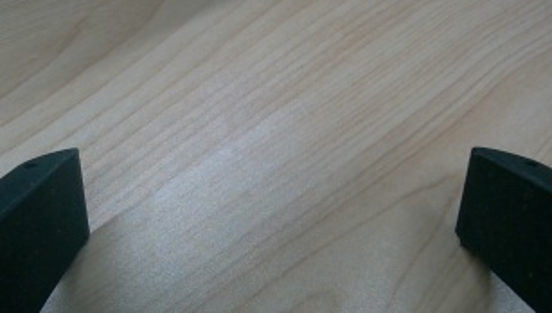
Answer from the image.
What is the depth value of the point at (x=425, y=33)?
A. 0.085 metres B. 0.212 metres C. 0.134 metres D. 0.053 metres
C
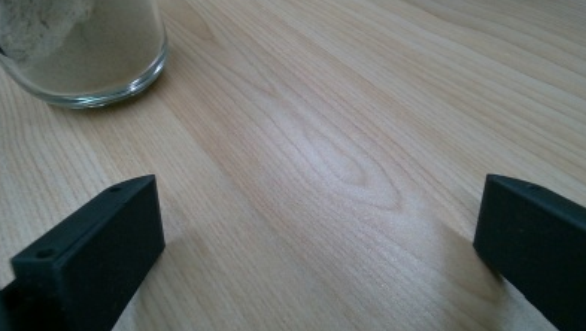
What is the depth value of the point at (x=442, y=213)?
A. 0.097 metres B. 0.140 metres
B
